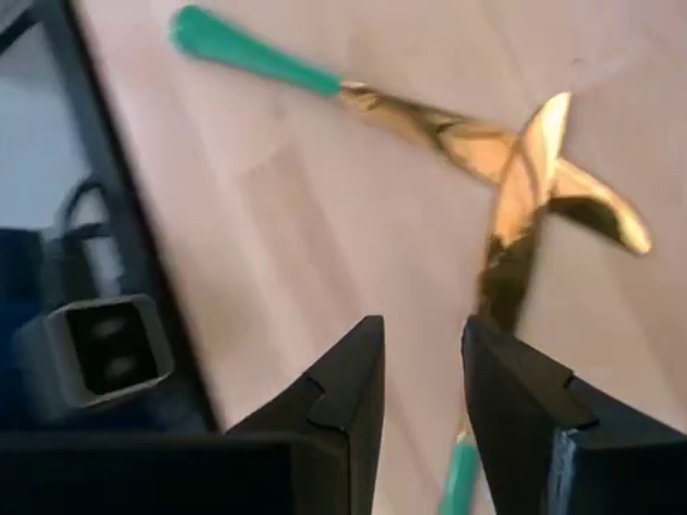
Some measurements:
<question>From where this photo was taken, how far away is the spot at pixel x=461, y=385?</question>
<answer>Looks like 18.1 centimeters.</answer>
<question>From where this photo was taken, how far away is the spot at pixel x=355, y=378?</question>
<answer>Looks like 7.1 centimeters.</answer>
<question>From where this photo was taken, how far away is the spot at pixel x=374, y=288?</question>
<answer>Looks like 19.7 centimeters.</answer>
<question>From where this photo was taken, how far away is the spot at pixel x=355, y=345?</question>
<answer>Looks like 8.3 centimeters.</answer>
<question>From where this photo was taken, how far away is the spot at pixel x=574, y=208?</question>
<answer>Looks like 16.1 centimeters.</answer>
